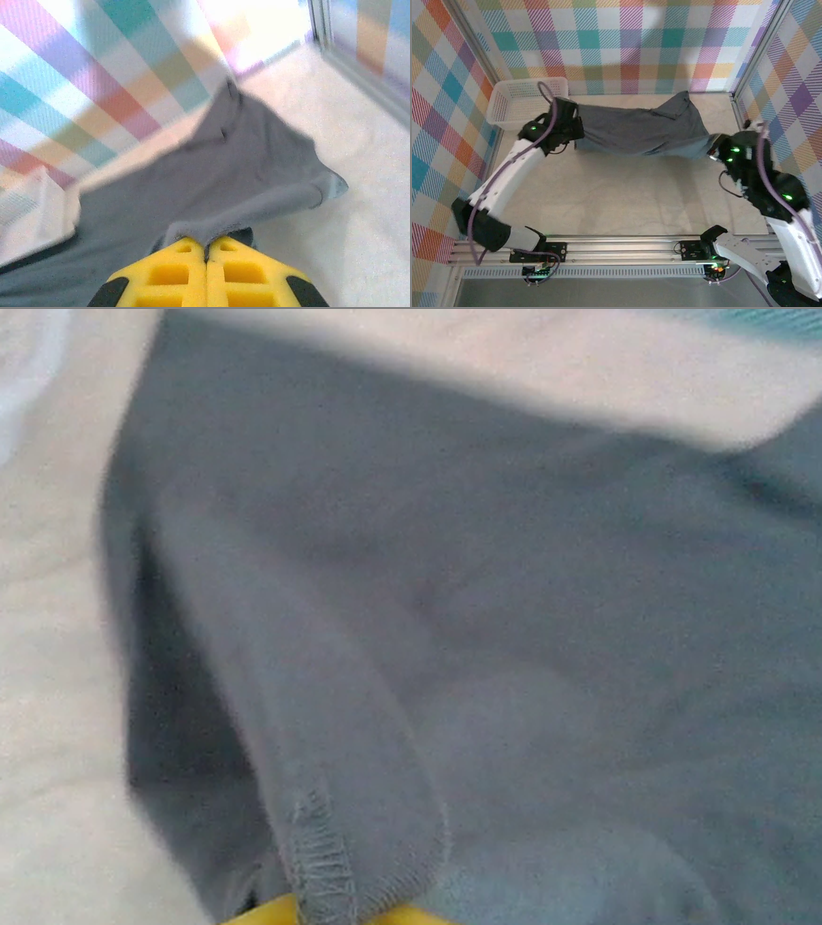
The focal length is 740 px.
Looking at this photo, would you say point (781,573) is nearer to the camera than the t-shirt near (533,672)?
no
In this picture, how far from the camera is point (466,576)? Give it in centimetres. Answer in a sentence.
I'd say 39.9 centimeters.
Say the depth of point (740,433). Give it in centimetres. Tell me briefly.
Estimated at 52.7 centimeters.
